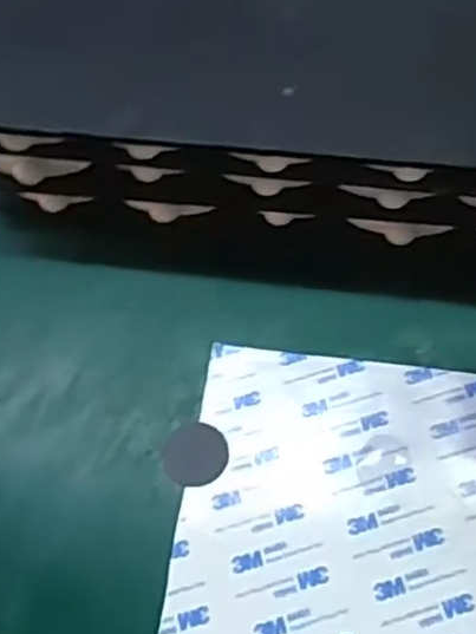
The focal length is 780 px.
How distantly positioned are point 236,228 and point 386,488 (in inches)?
5.78

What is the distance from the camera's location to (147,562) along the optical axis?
338mm

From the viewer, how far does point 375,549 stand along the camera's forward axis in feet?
1.094

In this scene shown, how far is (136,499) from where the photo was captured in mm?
350

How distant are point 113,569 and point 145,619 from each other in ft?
0.080

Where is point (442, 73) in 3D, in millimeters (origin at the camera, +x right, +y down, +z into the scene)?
(107, -127, 400)

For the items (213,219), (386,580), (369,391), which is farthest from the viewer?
(213,219)

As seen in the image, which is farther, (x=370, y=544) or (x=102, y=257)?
(x=102, y=257)

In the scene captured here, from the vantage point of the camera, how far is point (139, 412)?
1.211 ft

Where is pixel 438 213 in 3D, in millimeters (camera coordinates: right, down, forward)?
(95, -49, 366)

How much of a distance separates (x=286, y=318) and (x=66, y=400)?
0.113 meters

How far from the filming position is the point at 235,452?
355 millimetres

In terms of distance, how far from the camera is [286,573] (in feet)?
1.089

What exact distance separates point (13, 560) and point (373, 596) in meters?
0.153

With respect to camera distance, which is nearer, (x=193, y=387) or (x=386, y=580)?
(x=386, y=580)

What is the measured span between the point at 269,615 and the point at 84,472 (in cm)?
10.2

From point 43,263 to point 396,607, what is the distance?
0.239m

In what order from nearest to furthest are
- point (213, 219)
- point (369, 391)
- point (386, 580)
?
point (386, 580) < point (369, 391) < point (213, 219)

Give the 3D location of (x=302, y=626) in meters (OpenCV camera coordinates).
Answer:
(0.026, 0.123, 0.322)

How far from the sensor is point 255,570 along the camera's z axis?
333mm

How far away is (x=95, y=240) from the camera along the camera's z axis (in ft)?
1.356

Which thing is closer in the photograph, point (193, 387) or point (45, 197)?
point (193, 387)

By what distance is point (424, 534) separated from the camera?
1.099ft
